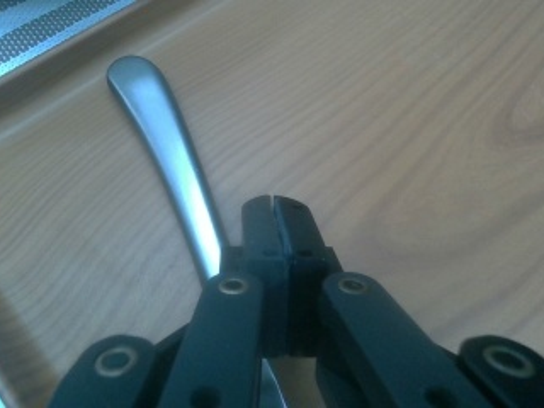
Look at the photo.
**Question:** Report the depth value at the metal utensil handle near (169, 148). Round it.
**Answer:** 12 cm.

**Question:** Does pixel (500, 192) appear deeper in the image than pixel (402, 310)?
**Answer:** Yes.

**Question:** Next, the distance between pixel (233, 232) and pixel (182, 223). Round it.
**Answer:** 2 cm.

**Question:** Can you tell me whether pixel (439, 196) or pixel (233, 232) is closer to the camera?
**Answer:** Pixel (233, 232).

**Question:** From the metal utensil handle near (169, 148), how far is pixel (420, 344)? Round it.
**Answer:** 9 cm.

**Question:** please estimate depth for pixel (420, 344)
Round it.
**Answer:** 6 cm.

